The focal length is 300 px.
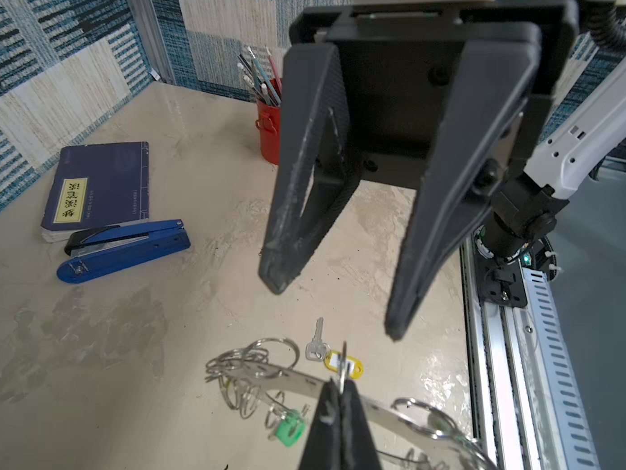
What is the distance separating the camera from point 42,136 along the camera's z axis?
0.559 metres

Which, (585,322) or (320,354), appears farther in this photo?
(585,322)

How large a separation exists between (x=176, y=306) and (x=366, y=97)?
0.385 metres

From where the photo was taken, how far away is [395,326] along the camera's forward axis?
0.269 ft

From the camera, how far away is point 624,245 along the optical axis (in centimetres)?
50.3

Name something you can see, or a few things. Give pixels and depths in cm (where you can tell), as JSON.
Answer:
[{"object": "blue stapler", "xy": [123, 249], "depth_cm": 43.2}, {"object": "disc", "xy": [296, 383]}]

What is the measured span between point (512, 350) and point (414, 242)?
1.402 feet

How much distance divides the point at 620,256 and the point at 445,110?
0.649 metres

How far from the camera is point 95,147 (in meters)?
0.563

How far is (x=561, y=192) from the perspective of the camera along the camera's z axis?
1.128 feet

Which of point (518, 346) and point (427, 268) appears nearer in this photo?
point (427, 268)

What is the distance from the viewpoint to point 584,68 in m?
0.522

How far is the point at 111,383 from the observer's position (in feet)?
1.202

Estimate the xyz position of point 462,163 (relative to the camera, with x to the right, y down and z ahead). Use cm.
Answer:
(4.1, -1.9, 8.0)

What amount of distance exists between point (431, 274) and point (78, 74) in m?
0.746

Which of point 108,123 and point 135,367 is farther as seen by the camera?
point 108,123

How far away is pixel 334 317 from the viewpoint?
1.366 feet

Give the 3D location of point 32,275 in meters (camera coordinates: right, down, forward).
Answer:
(-0.370, 0.050, 0.438)
